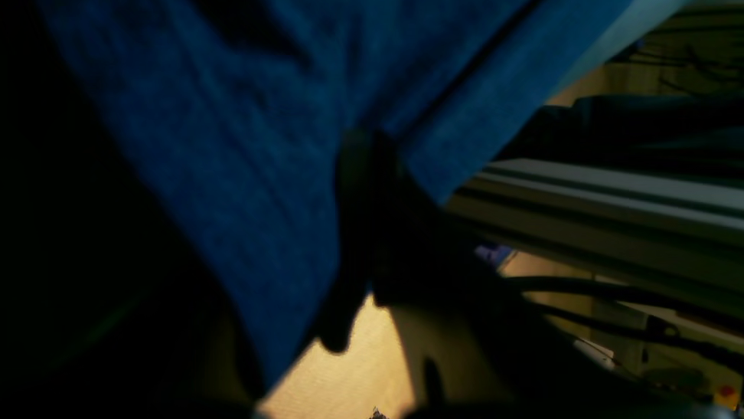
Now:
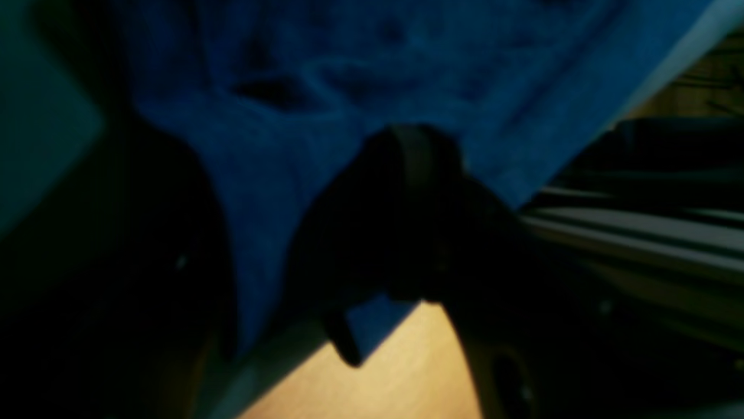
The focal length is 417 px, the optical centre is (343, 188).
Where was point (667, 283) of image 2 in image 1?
[631, 236]
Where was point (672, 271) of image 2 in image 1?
[636, 224]
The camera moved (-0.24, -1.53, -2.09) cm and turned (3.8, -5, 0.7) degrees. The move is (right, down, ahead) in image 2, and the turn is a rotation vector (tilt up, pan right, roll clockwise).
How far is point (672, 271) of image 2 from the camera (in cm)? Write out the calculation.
Match in image 1: (636, 224)
Lens distortion: small
Corrected for the turn = (636, 224) rotated by (-3.8, 5, -0.7) degrees = (697, 251)
Shift in x = 697 − 672 = 25 px
Pixels from centre = 697 − 343 = 354 px
Depth = (focal length × move right − pixels from centre × move ahead) ÷ shift = (417 × (-0.24) − 354 × (-2.09)) ÷ 25 = (-100.08 − (-739.86)) ÷ 25 = 639.78 ÷ 25 = 25.6 cm
